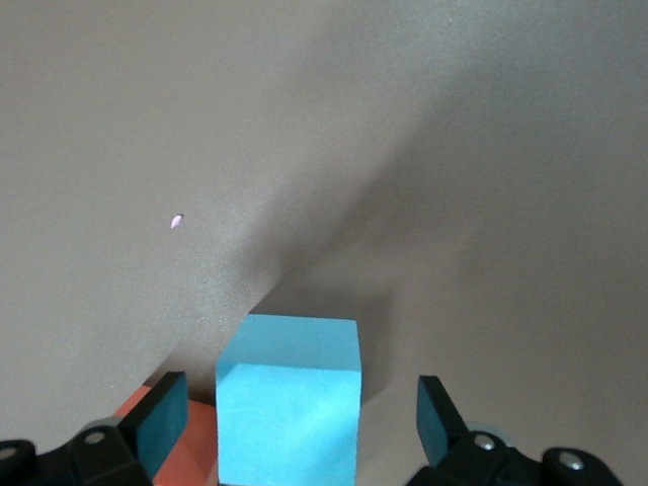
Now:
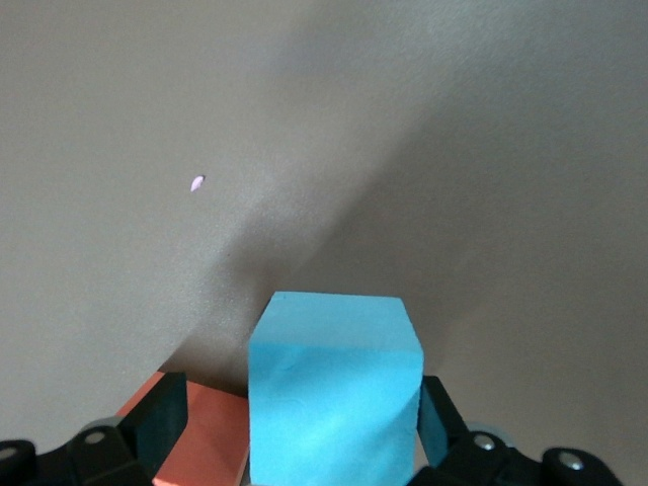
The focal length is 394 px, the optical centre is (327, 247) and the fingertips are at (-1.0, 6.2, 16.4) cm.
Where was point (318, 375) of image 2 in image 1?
[275, 390]
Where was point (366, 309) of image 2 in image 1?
[322, 331]
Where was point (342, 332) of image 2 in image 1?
[297, 352]
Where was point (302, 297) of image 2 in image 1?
[268, 319]
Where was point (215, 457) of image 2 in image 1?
[191, 460]
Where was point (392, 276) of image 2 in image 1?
[351, 300]
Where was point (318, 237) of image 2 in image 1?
[284, 267]
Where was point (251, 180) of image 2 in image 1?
[223, 218]
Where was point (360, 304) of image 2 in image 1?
[318, 326]
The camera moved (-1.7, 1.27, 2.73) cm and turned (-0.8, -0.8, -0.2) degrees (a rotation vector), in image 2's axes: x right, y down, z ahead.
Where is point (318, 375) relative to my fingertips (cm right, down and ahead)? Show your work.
Same point in image 1: (275, 390)
Lens distortion: small
With the camera's turn undone = (275, 390) rotated by (0.8, 0.8, 0.2) degrees = (280, 383)
Parallax in x = 280 − 318 = -38 px
Pixels from centre = 280 − 327 = -47 px
Depth = (focal length × move right − pixels from centre × move ahead) ÷ parallax = (394 × (-1.7) − (-47) × 2.73) ÷ (-38) = (-669.8 − (-128.31)) ÷ (-38) = -541.49 ÷ (-38) = 14.2 cm
Right of the camera = (x − centre x) × depth ÷ focal length = (318 − 327) × 14.2 ÷ 394 = -0.3 cm
Down from the camera = (y − centre y) × depth ÷ focal length = (375 − 247) × 14.2 ÷ 394 = 4.6 cm
From the fingertips = (right, down, depth) − fingertips = (-0.3, 4.6, 14.2) − (-1.0, 6.2, 16.4) = (0.7, -1.6, -2.2) cm
Between the fingers? maybe
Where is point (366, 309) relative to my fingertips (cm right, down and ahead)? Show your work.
Same point in image 1: (322, 331)
Lens distortion: small
With the camera's turn undone = (322, 331) rotated by (0.8, 0.8, 0.2) degrees = (327, 325)
Parallax in x = 327 − 366 = -39 px
Pixels from centre = 327 − 327 = 0 px
Depth = (focal length × move right − pixels from centre × move ahead) ÷ parallax = (394 × (-1.7) − 0 × 2.73) ÷ (-39) = (-669.8 − 0) ÷ (-39) = -669.8 ÷ (-39) = 17.2 cm
Right of the camera = (x − centre x) × depth ÷ focal length = (366 − 327) × 17.2 ÷ 394 = 1.7 cm
Down from the camera = (y − centre y) × depth ÷ focal length = (309 − 247) × 17.2 ÷ 394 = 2.7 cm
From the fingertips = (right, down, depth) − fingertips = (1.7, 2.7, 17.2) − (-1.0, 6.2, 16.4) = (2.7, -3.5, 0.8) cm
Between the fingers? no
